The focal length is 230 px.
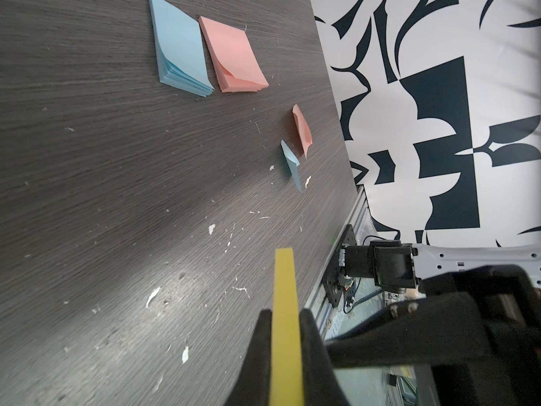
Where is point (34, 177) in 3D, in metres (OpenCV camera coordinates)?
(-0.138, -0.014, 0.141)

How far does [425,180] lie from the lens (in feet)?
2.05

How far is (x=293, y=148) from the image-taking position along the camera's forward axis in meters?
0.39

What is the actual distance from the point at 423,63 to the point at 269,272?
594mm

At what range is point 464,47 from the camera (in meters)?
0.48

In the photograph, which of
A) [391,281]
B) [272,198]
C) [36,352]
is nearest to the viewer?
[36,352]

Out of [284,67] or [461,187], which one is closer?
[284,67]

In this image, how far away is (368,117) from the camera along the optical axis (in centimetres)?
63.8

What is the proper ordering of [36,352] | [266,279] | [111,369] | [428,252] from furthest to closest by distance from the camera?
1. [428,252]
2. [266,279]
3. [111,369]
4. [36,352]

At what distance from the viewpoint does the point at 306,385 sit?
0.207 feet

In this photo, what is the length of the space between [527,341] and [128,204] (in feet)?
0.75

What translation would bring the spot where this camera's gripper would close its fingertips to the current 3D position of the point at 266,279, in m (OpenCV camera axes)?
(-0.008, 0.046, 0.202)

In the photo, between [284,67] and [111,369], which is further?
[284,67]

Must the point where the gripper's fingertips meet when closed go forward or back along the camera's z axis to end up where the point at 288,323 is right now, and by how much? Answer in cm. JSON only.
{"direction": "back", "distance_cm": 1.8}

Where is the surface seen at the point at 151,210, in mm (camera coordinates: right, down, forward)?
(-97, 5, 192)

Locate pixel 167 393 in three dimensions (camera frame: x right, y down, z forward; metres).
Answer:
(-0.080, 0.141, 0.189)

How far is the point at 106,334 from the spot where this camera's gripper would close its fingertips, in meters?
0.14

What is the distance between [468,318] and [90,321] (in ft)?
0.68

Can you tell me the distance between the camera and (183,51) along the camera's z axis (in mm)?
222

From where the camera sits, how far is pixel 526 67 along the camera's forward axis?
44.1 centimetres

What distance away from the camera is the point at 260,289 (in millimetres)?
287

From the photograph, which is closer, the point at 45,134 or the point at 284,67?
the point at 45,134

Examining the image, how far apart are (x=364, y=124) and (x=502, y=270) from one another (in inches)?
24.99

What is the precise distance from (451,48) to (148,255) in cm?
70.1

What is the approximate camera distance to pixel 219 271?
0.24 metres

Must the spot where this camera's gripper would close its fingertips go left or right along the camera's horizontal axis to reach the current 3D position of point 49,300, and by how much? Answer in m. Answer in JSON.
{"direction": "left", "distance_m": 0.134}

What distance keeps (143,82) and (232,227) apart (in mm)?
153
